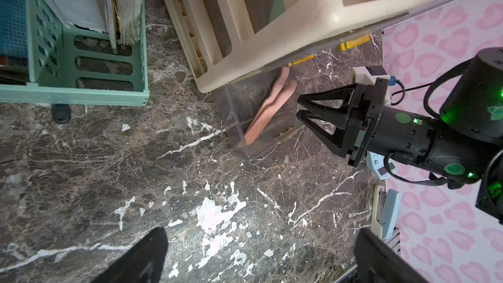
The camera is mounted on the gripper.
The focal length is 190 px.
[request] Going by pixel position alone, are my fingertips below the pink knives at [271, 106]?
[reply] Yes
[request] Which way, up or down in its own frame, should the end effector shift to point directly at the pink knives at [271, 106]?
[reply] Down
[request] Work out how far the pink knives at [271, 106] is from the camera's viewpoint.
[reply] 37.1 centimetres
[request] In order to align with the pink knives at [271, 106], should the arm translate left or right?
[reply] Right
